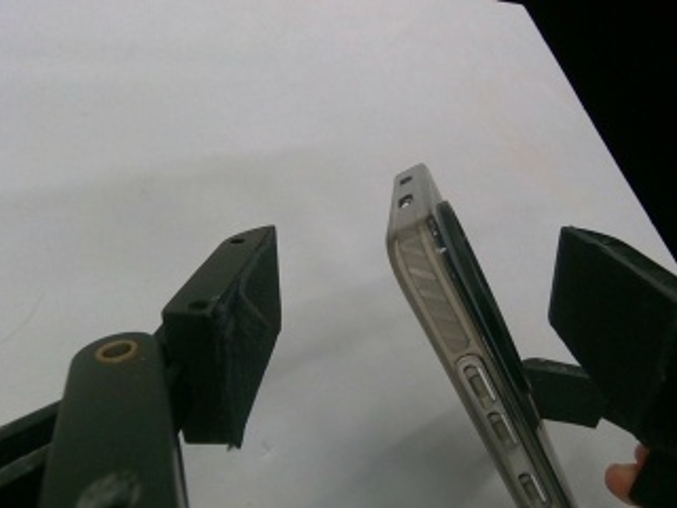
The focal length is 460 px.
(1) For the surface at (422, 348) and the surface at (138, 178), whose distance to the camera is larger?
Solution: the surface at (422, 348)
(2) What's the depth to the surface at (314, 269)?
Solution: about 8.6 in
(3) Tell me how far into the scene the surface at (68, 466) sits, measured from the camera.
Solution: about 2.0 in
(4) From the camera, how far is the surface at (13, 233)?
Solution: about 6.6 in
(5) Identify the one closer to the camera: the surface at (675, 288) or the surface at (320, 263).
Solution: the surface at (675, 288)
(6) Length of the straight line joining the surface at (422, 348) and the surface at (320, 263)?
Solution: about 2.7 in
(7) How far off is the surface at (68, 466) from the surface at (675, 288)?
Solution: about 3.5 in
